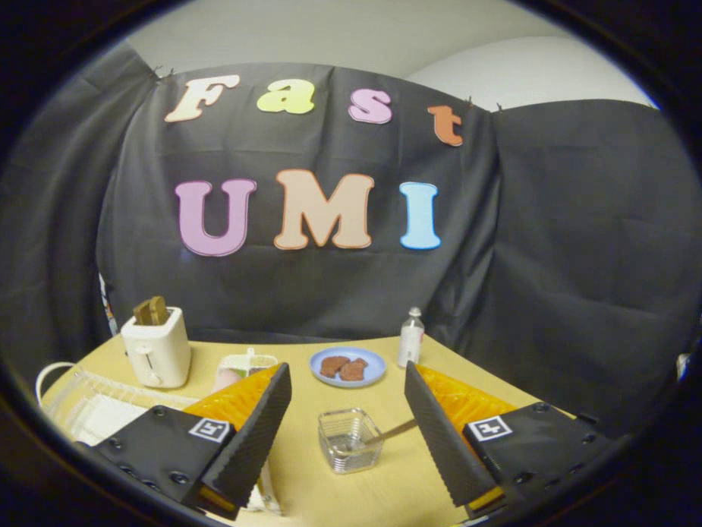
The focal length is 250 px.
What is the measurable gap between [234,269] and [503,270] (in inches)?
45.05

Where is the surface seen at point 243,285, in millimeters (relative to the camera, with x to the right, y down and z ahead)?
(-389, 90, 835)

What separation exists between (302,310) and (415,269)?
491mm

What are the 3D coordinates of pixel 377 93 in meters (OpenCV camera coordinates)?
(0.115, -0.895, 0.875)

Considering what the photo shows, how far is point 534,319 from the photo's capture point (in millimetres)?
816

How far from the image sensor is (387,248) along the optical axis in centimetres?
97.3

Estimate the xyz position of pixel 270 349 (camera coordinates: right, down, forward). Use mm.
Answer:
(-258, 312, 718)

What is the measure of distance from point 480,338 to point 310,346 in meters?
0.840

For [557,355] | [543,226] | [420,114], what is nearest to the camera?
[557,355]

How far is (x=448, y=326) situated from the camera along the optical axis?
103.9 centimetres

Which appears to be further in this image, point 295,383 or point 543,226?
point 543,226

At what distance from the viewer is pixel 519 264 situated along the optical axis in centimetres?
93.0

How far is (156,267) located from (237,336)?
0.437m

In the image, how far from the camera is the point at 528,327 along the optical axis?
2.740ft

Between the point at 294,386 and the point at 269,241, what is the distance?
559 mm

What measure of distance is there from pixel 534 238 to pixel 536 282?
21.8cm

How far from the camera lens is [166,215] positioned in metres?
0.695

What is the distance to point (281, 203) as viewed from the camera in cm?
83.4

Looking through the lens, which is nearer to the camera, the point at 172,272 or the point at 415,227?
the point at 172,272

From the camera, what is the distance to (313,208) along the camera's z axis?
0.870 meters

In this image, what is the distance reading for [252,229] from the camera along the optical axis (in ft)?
2.681

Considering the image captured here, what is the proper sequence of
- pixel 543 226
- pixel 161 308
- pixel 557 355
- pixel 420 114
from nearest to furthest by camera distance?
pixel 161 308 → pixel 557 355 → pixel 543 226 → pixel 420 114
